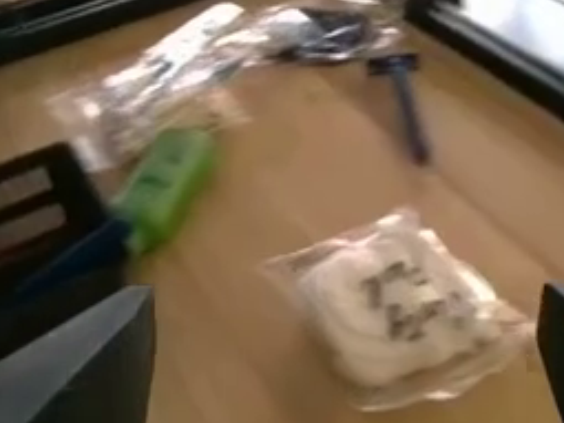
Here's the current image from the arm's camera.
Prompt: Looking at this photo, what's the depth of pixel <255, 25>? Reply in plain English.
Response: It's roughly 537 millimeters from the lens.

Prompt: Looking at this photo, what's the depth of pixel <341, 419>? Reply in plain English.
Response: It's roughly 310 millimeters from the lens.

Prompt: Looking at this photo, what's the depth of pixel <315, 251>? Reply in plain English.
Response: It's roughly 354 millimeters from the lens.

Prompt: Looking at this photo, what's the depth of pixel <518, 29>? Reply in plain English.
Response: It's roughly 2174 millimeters from the lens.

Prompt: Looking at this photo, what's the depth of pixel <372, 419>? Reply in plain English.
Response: It's roughly 308 millimeters from the lens.

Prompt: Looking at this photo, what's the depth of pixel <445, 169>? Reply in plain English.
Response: It's roughly 422 millimeters from the lens.

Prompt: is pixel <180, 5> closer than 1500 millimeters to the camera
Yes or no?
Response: Yes

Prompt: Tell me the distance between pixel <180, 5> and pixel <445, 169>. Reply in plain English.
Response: About 313 millimeters.

